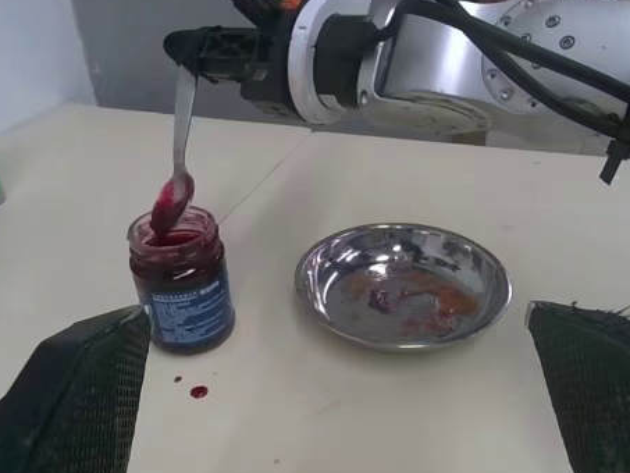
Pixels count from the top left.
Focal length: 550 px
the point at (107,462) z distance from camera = 75 mm
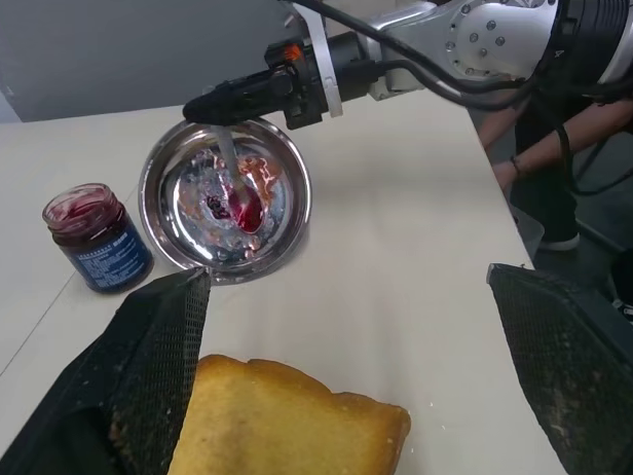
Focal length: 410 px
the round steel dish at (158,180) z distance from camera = 328 mm
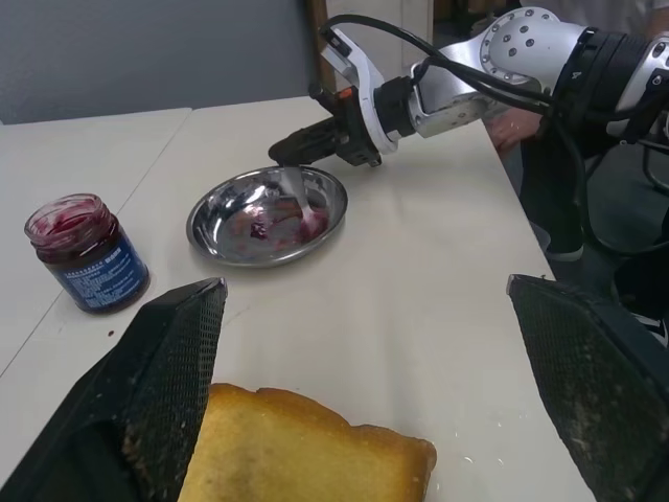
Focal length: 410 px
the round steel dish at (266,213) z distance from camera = 382 mm
